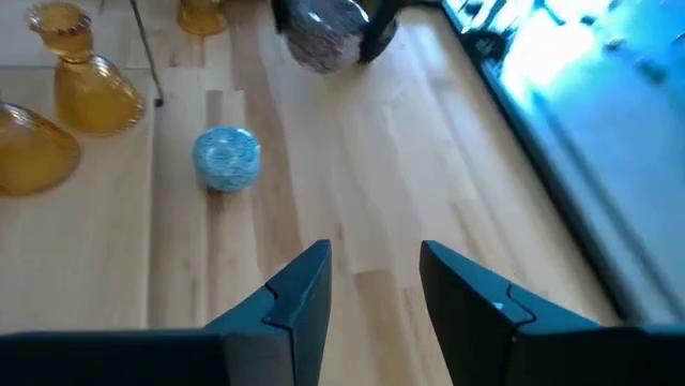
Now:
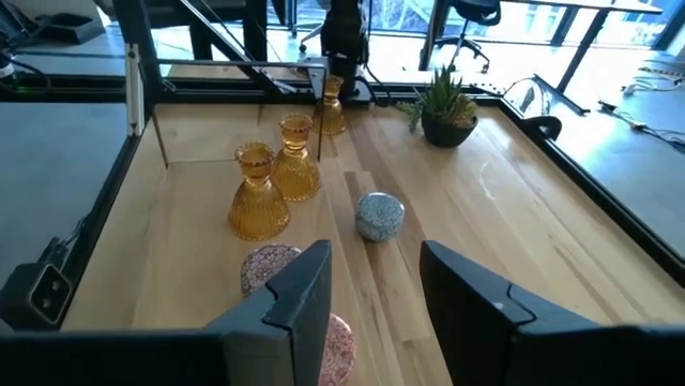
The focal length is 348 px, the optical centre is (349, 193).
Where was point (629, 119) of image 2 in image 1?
[605, 36]
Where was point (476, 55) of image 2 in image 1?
out of view
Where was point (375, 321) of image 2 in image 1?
[191, 301]
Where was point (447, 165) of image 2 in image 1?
[351, 87]
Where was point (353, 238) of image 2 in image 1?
[195, 187]
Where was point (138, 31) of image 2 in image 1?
out of view
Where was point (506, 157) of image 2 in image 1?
[429, 80]
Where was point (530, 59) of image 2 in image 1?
out of view
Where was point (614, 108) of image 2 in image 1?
[594, 22]
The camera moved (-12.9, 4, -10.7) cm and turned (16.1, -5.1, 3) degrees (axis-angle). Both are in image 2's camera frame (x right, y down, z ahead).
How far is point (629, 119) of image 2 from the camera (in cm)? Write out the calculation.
Same point in image 1: (605, 36)
Lens distortion: small
Without the rotation = (605, 36) rotated by (-16.1, 5.1, -3) degrees = (624, 123)
Parallax in x = 624 − 629 = -5 px, too small to triangulate
Depth ≈ 293.3 cm
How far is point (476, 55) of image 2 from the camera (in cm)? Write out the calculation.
Same point in image 1: out of view, so can't triangulate
Depth ≈ 363.6 cm
